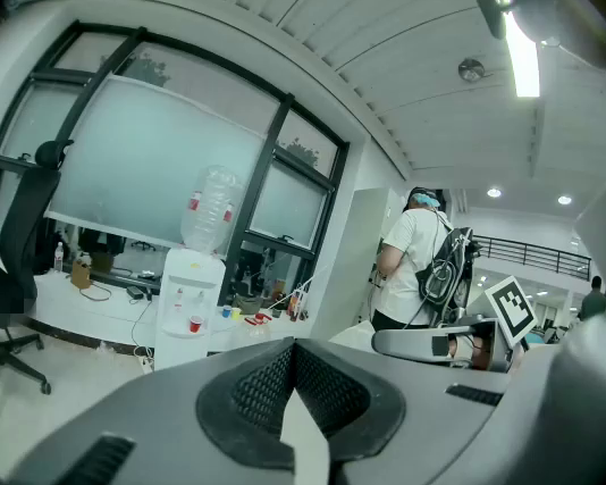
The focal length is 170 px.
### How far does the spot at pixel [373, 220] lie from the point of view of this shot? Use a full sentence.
The camera depth at the spot at pixel [373, 220] is 156.7 cm.

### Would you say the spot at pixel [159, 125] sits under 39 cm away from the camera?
No.

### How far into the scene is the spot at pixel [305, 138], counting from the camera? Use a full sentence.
From where the picture was taken, the spot at pixel [305, 138] is about 187.6 cm away.

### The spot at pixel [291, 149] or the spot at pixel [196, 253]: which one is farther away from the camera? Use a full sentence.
Of the spot at pixel [291, 149] and the spot at pixel [196, 253], the more remote from the camera is the spot at pixel [291, 149].

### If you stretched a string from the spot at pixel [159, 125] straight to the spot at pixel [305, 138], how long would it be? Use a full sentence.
The vector from the spot at pixel [159, 125] to the spot at pixel [305, 138] has a length of 149.0 cm.

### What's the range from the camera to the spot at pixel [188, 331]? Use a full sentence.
The depth of the spot at pixel [188, 331] is 73.6 cm.

